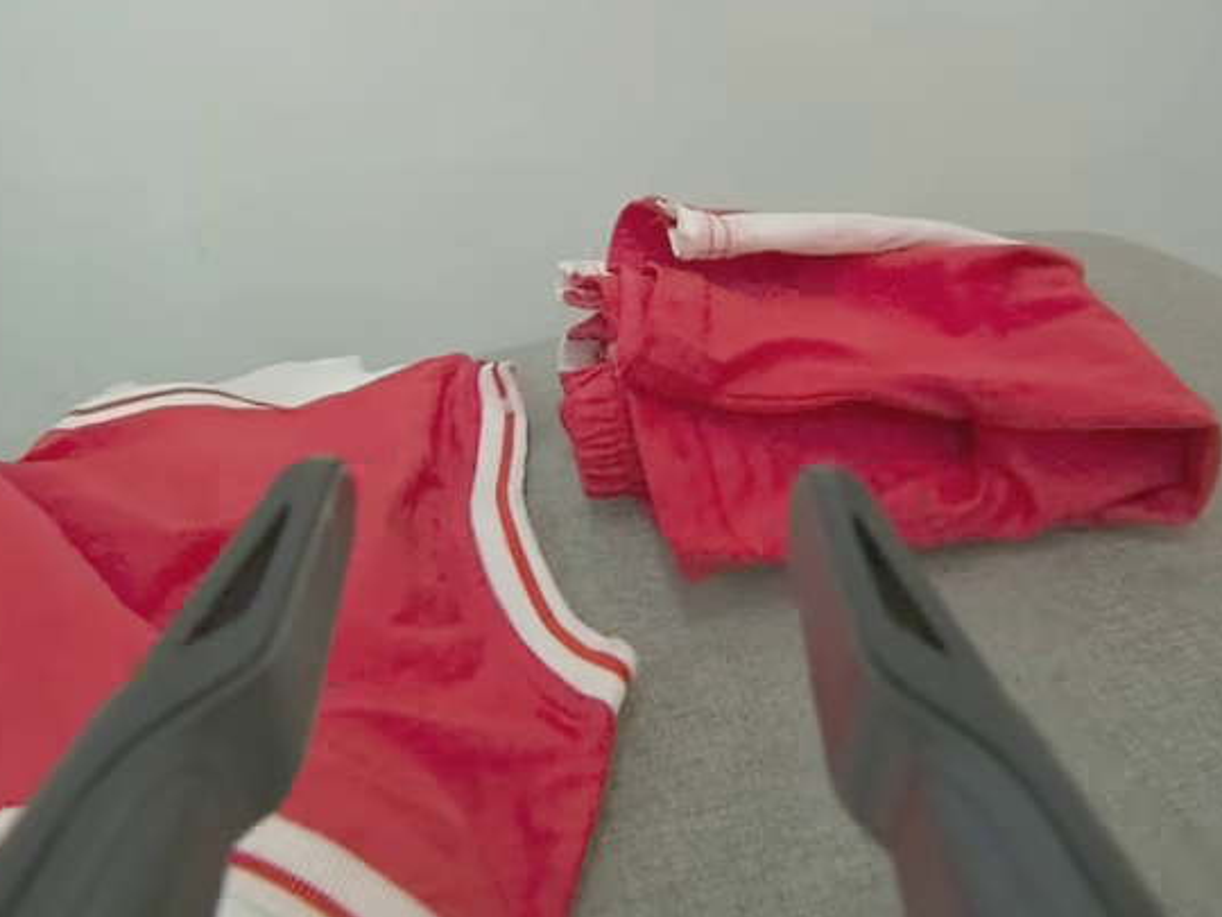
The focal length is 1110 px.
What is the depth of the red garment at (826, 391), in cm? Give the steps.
Actual span ≈ 15.9 cm
Edges: (565, 383), (1205, 404)
Span in pixels = √((1205 - 565)² + (404 - 383)²) = 640 px
Distance from the camera = focal length × actual span / span in pixels = 1110 × 15.9 / 640 = 27.6 cm
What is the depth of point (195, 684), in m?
0.09
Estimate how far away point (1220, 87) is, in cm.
70.1
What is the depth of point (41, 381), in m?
0.68
